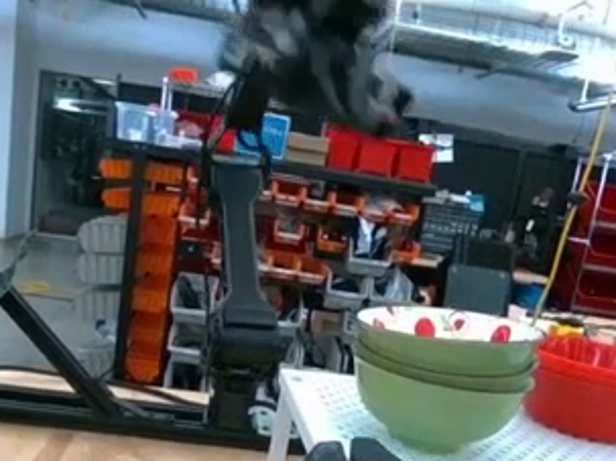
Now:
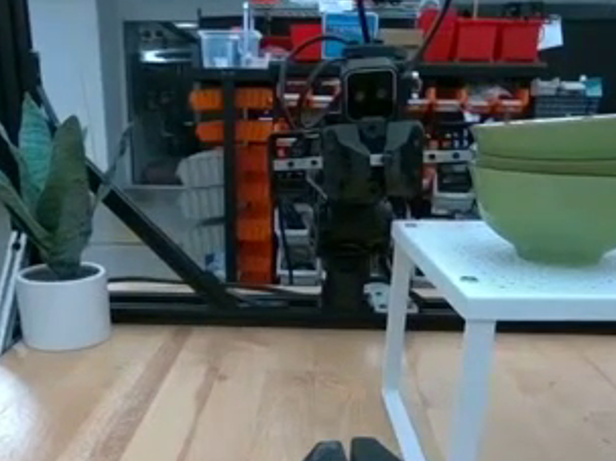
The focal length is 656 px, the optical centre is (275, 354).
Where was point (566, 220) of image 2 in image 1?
[432, 414]
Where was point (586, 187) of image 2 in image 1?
[450, 390]
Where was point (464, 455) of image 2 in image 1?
out of view
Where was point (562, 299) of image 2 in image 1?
out of view
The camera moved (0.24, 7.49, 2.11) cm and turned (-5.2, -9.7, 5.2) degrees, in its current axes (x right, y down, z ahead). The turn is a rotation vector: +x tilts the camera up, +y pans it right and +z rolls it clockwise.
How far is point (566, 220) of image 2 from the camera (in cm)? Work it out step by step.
Same point in image 1: (432, 414)
Lens distortion: small
Without the rotation = (432, 414) rotated by (5.2, 9.7, -5.2) degrees = (557, 335)
Disparity in y = 335 - 220 = 115 px
Pixels from centre = 335 - 354 = -19 px
Depth = (focal length * move down - pixels from centre * move ahead) / disparity = (656 * 7.49 - (-19) * 2.11) / 115 = (4913.44 - (-40.09)) / 115 = 4953.53 / 115 = 43.1 cm
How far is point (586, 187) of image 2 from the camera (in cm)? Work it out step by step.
Same point in image 1: (450, 390)
Lens distortion: small
Without the rotation = (450, 390) rotated by (5.2, 9.7, -5.2) degrees = (576, 308)
Disparity in y = 308 - 187 = 121 px
Pixels from centre = 308 - 354 = -46 px
Depth = (focal length * move down - pixels from centre * move ahead) / disparity = (656 * 7.49 - (-46) * 2.11) / 121 = (4913.44 - (-97.06)) / 121 = 5010.5 / 121 = 41.4 cm
